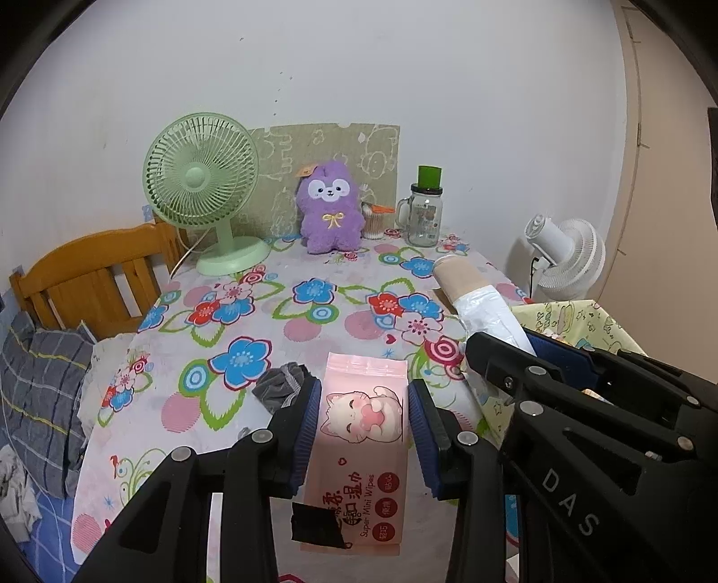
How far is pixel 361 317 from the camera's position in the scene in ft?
1.308

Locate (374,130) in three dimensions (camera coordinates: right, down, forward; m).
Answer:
(0.031, -0.442, 0.564)

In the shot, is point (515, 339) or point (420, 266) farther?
point (420, 266)

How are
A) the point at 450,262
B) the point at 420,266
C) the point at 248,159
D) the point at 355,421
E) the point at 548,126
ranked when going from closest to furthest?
the point at 355,421 < the point at 450,262 < the point at 248,159 < the point at 420,266 < the point at 548,126

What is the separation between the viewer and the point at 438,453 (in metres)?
0.070

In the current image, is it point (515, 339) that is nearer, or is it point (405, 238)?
point (515, 339)

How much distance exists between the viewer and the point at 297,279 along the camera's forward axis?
488 millimetres

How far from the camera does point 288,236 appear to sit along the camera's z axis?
26.39 inches

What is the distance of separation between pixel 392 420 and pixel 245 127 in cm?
67.0

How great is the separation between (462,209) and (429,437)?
78.5 centimetres

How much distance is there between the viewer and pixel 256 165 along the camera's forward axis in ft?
1.310

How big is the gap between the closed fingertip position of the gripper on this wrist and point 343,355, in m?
0.017

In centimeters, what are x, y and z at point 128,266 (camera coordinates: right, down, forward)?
(-65.4, -13.2, 56.1)

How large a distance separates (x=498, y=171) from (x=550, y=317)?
0.622m

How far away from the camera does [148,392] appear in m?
0.264

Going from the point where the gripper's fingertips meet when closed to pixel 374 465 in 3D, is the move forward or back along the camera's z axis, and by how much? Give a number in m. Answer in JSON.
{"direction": "back", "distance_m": 0.033}

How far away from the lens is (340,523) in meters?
0.083

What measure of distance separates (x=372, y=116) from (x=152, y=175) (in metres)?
0.498

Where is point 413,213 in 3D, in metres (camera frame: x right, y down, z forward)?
(0.114, -0.223, 0.584)

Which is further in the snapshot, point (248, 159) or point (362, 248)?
point (362, 248)

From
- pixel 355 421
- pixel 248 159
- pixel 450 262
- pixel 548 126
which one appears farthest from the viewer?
pixel 548 126

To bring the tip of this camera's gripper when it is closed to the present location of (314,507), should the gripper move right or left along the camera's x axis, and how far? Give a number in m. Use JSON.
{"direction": "left", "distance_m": 0.018}

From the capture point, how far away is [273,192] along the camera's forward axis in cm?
60.5

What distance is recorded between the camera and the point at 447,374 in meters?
0.312

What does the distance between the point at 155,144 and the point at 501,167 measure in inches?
33.79

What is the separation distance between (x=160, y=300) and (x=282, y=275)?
0.828 ft

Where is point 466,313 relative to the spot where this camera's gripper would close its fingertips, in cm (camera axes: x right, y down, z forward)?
(5.4, -3.5, 0.7)
